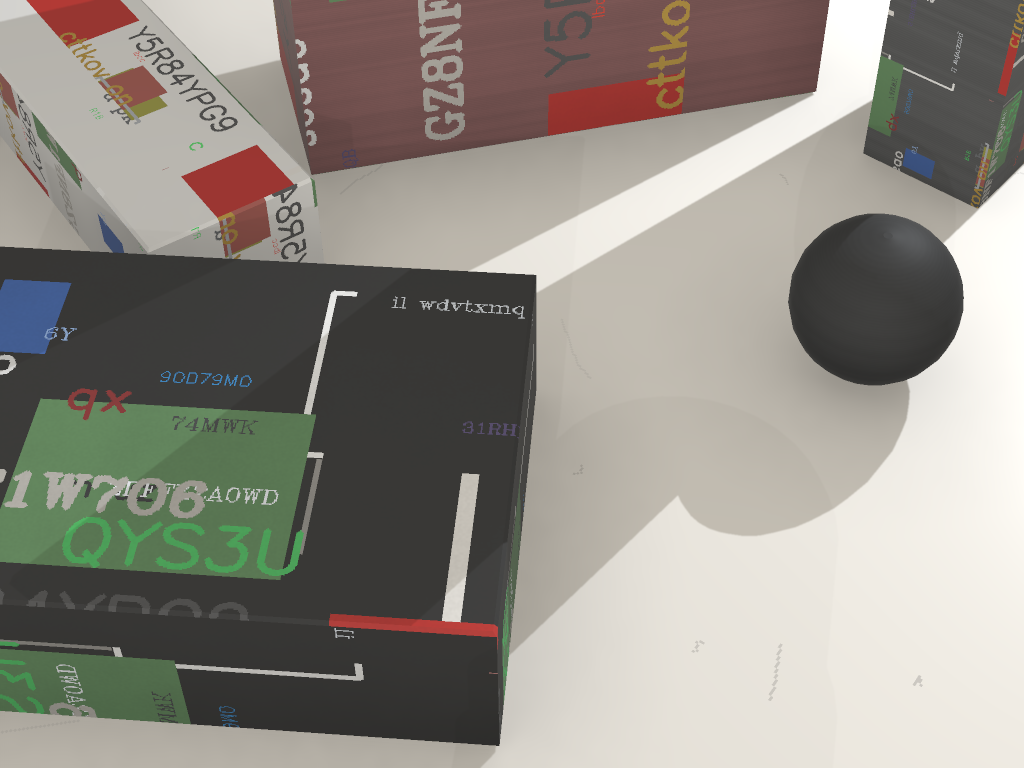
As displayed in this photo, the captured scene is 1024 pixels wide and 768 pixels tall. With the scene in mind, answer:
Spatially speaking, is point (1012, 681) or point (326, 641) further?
point (1012, 681)

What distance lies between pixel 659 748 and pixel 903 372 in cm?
11.6

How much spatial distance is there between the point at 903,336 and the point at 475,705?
0.14 metres

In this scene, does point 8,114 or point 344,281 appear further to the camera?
point 8,114

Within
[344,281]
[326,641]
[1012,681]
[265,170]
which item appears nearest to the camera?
[326,641]

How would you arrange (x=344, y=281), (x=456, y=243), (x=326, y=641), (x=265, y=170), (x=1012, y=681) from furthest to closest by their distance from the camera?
(x=456, y=243) > (x=265, y=170) > (x=344, y=281) > (x=1012, y=681) > (x=326, y=641)

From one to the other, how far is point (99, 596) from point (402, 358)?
0.288 ft

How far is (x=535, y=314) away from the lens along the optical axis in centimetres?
41.8

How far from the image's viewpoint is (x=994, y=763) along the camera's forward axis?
37.0 centimetres

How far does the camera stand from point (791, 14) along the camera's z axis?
1.650ft

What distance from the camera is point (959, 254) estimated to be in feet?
1.57

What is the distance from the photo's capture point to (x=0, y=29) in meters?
0.49

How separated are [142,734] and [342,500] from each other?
68 millimetres

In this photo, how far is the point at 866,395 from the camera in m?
0.44

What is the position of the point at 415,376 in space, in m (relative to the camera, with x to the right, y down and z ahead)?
(-0.022, -0.002, 0.390)

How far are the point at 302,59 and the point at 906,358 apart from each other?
180mm

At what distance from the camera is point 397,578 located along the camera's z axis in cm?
35.2

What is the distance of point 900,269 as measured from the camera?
41.5 cm

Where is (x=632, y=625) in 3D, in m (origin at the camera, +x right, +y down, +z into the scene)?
(0.027, 0.055, 0.394)

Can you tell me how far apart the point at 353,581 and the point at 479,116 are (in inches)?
7.53

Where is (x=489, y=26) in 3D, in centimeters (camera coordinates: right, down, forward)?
(-0.6, -9.8, 48.0)

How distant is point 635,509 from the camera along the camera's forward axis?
1.370ft

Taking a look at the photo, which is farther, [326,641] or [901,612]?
[901,612]
